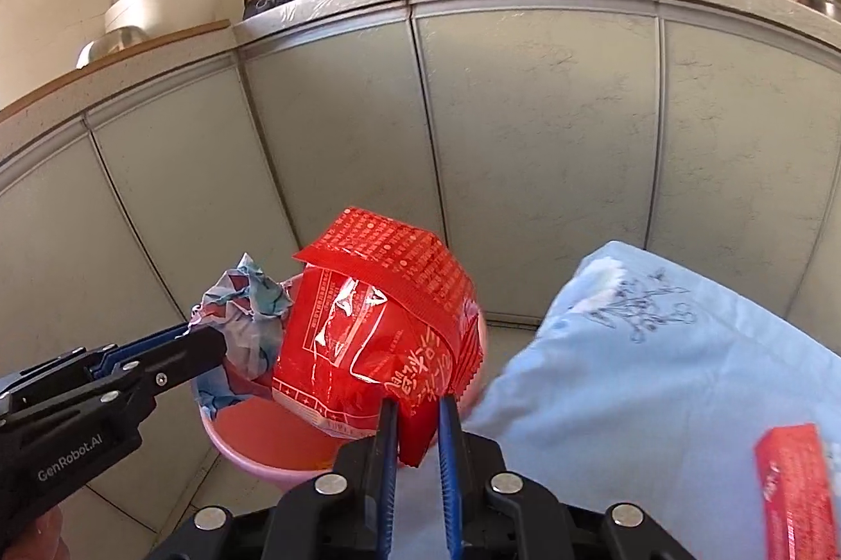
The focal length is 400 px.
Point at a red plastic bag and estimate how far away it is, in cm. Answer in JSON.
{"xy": [384, 315], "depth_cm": 13.4}
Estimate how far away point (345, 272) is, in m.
0.142
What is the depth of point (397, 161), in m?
0.715
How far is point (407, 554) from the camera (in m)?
0.174
